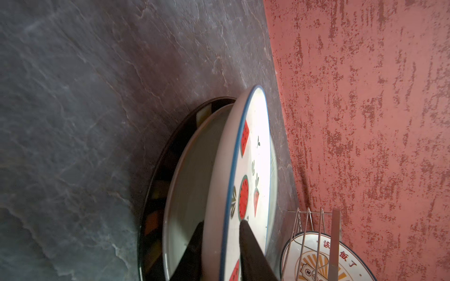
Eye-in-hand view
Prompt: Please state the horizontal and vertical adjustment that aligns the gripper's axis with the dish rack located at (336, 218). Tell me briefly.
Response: Move the gripper 24.1 centimeters right and 20.2 centimeters down.

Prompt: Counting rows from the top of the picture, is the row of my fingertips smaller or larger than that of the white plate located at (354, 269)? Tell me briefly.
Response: The row number is smaller for the fingertips.

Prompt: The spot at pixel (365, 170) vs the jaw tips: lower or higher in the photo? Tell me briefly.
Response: In the photo, the spot at pixel (365, 170) appears higher than the jaw tips.

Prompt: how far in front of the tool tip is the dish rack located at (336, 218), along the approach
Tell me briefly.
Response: 16.5 centimeters forward.

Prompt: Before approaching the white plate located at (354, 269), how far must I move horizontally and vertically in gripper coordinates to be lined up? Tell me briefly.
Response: Move the gripper 26.5 centimeters right and 27.6 centimeters down.

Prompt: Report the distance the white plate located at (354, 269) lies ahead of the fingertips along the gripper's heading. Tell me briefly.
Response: 11.0 centimeters or so.

